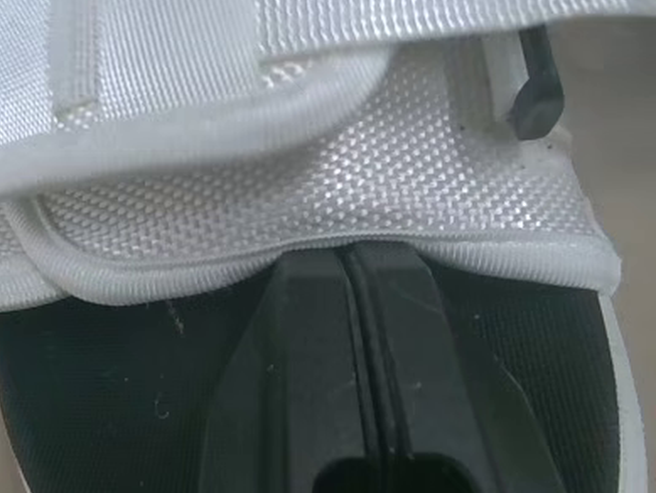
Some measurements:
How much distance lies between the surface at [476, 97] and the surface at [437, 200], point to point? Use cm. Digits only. 1.7
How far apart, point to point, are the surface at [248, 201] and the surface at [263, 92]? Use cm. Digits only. 1.5
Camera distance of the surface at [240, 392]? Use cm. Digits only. 6.4
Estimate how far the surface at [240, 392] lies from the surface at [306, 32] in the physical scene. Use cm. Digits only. 4.3
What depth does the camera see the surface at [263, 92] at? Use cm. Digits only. 7.9
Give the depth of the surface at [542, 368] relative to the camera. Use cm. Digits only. 9.5
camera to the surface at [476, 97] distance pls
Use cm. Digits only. 9.3
